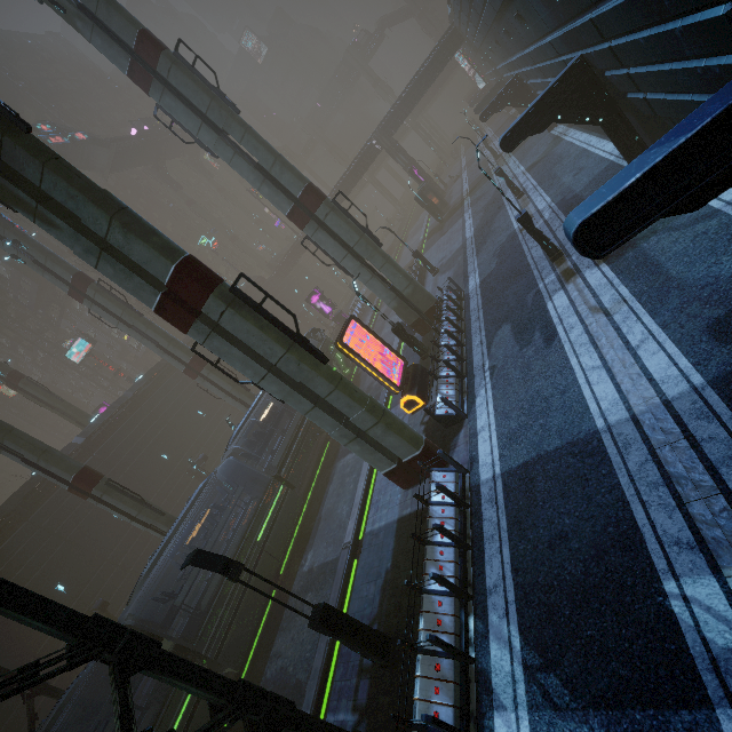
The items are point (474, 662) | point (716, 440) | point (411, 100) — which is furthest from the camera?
point (411, 100)

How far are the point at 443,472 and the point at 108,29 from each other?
22869 mm

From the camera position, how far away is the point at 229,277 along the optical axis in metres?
73.8

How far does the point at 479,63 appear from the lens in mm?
47719

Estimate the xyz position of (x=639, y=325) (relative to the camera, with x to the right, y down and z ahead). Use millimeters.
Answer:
(7321, -1085, 9781)

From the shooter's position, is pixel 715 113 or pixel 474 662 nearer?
pixel 715 113

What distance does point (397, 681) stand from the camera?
875 centimetres

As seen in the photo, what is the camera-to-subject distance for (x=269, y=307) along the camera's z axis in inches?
2190

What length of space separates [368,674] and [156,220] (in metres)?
80.3

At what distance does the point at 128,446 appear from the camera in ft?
108

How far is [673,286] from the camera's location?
9.73 m

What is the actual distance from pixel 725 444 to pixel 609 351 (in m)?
3.89

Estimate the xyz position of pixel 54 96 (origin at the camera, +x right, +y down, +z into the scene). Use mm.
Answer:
(-56150, -48526, 65938)

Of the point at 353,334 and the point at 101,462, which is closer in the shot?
the point at 101,462

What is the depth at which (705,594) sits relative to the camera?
557 cm

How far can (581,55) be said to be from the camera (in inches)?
510

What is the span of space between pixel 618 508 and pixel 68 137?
64211 millimetres

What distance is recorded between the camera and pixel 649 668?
5535 millimetres

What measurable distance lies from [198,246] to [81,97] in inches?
1441

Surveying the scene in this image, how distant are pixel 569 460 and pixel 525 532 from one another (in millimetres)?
2024

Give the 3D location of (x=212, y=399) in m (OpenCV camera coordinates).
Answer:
(-17.23, 3.78, 41.00)

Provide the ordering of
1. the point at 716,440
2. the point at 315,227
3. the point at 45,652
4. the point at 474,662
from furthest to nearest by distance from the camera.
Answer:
the point at 45,652 → the point at 315,227 → the point at 474,662 → the point at 716,440

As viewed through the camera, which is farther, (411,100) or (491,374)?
(411,100)
